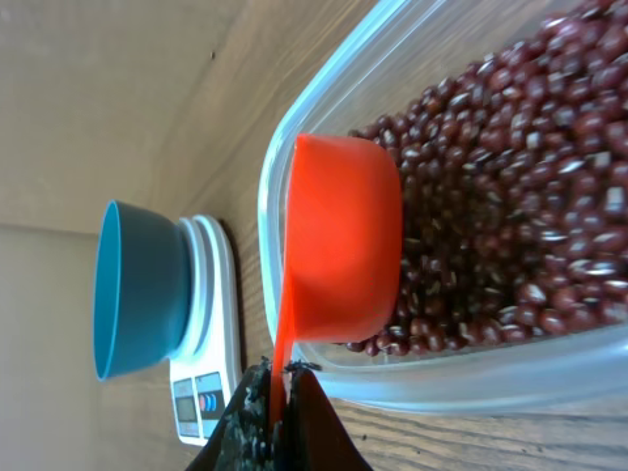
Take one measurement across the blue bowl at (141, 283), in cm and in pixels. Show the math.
Real span ~ 13.9 cm
Edges: (138, 368), (146, 210)
Span in pixels = sqrt((146 - 138)**2 + (368 - 210)**2) = 158 px
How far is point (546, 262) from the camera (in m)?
0.122
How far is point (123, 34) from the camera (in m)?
0.485
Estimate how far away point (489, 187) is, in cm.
13.8
